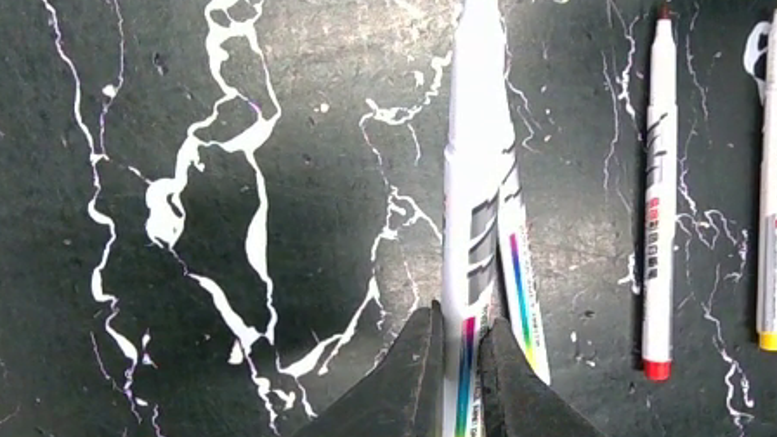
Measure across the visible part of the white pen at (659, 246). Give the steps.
Physical size ~ 13.3 cm
Edge pixels: (656, 380), (665, 7)
Apparent size = sqrt((665 - 656)**2 + (380 - 7)**2) = 373 px
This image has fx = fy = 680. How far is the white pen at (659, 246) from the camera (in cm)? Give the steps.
Depth = focal length * physical size / apparent size = 680 * 13.3 / 373 = 24.2 cm
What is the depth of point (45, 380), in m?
0.202
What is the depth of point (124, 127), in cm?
19.8
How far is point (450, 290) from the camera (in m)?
0.136
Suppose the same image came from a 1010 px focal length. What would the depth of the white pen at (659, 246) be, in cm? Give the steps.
Depth = focal length * physical size / apparent size = 1010 * 13.3 / 373 = 36.0 cm
